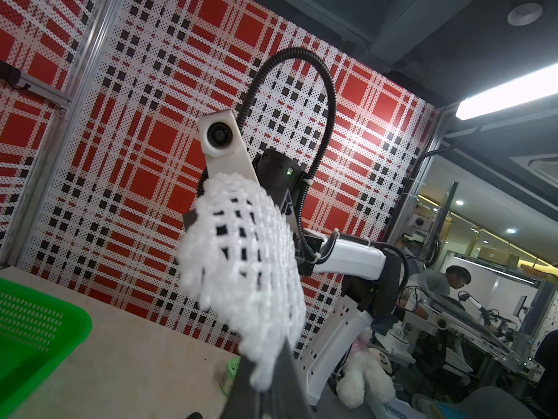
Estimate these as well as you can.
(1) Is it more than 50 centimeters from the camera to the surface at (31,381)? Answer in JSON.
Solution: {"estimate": false}
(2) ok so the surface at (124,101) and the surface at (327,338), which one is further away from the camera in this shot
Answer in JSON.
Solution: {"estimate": "surface at (124,101)"}
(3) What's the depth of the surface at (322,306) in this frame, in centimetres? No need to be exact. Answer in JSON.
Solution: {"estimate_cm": 81}
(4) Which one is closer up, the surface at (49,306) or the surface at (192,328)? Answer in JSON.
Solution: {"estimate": "surface at (49,306)"}
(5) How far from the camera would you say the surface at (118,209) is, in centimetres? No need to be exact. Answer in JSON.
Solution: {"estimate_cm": 67}
